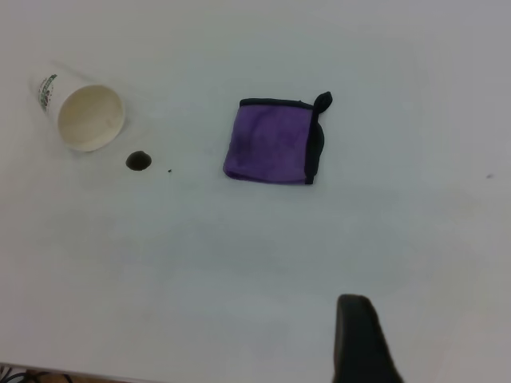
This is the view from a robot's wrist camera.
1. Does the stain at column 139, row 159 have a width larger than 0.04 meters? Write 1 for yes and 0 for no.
0
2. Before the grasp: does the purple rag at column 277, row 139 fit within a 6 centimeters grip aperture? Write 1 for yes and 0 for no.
0
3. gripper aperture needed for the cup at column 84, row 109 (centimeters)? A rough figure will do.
8 centimeters
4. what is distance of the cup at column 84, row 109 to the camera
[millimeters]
605 millimeters
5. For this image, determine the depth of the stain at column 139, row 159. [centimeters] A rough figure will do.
60 centimeters
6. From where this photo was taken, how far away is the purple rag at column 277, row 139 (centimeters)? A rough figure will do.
60 centimeters
